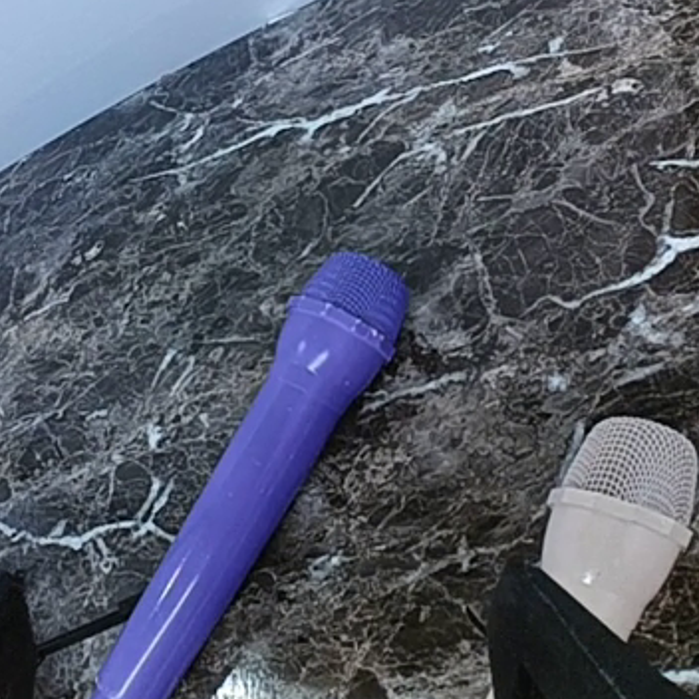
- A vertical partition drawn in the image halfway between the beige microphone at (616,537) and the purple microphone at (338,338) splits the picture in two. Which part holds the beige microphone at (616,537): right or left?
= right
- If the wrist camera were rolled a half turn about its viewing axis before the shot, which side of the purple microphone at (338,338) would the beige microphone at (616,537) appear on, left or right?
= left
